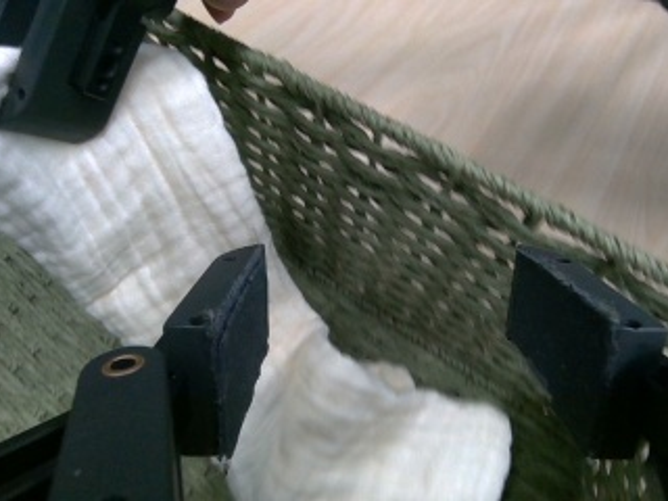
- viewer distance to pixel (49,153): 13.3 cm
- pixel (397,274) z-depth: 19.4 cm
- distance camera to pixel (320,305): 23.8 cm
